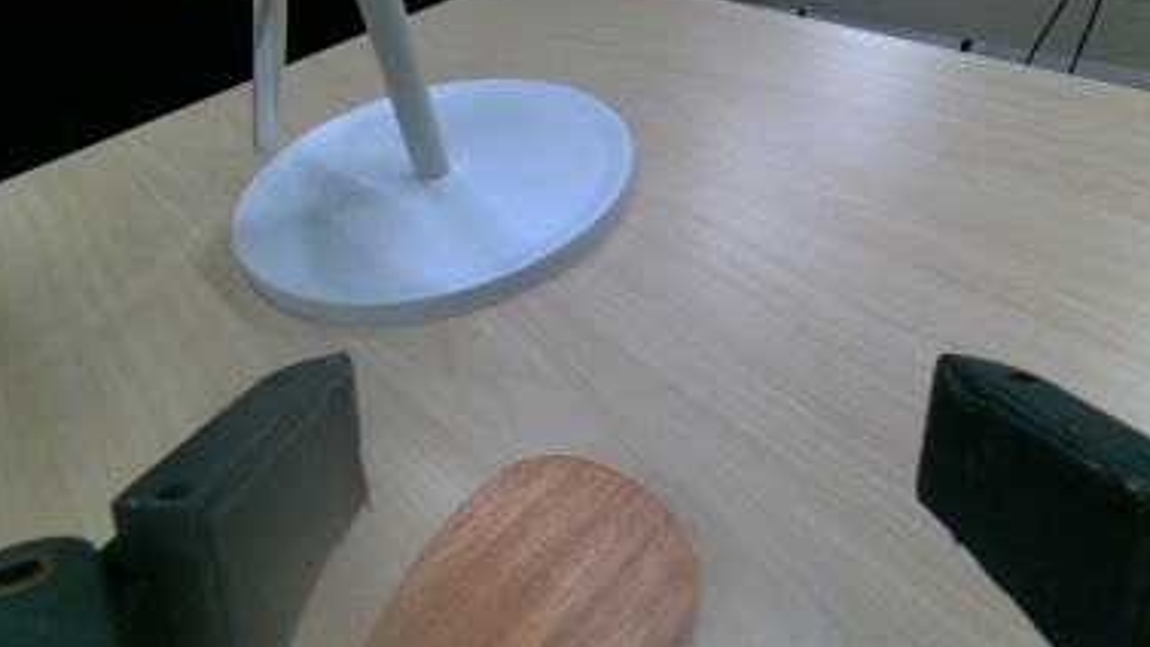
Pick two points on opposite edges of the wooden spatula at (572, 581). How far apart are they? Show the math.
True span: about 8.4 cm
Edge pixels: (404, 581), (697, 581)
Span in pixels = 697 - 404 = 293 px
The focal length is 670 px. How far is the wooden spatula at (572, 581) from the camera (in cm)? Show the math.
Depth = focal length * true span / span in pixels = 670 * 8.4 / 293 = 19.2 cm
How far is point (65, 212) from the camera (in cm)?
39.0
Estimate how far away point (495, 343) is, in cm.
26.7
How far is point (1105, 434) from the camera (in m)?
0.070
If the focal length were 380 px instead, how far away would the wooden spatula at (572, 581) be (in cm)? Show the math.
Depth = focal length * true span / span in pixels = 380 * 8.4 / 293 = 10.9 cm
